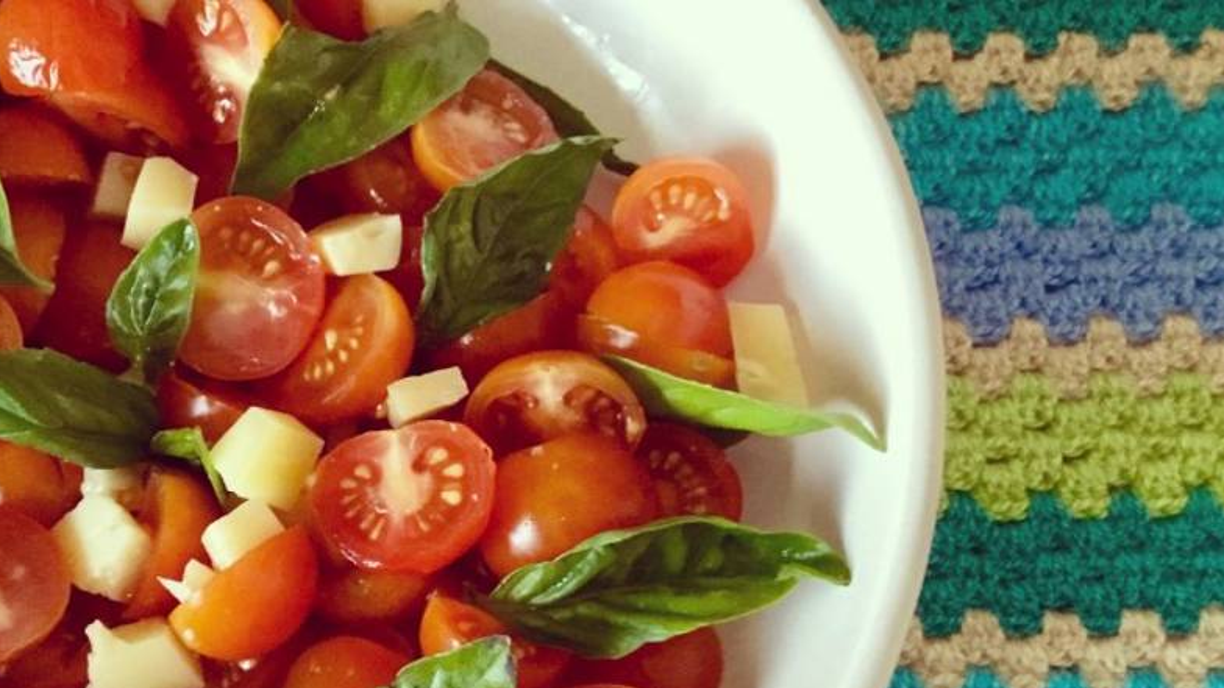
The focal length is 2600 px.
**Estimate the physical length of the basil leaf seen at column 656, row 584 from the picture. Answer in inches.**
About 2.0 inches, I think.

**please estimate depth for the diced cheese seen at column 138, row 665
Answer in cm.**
About 39.0 centimeters.

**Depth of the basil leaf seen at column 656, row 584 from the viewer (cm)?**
Somewhere near 38.4 centimeters.

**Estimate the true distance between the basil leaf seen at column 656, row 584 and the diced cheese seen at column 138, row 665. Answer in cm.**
~7.9 centimeters

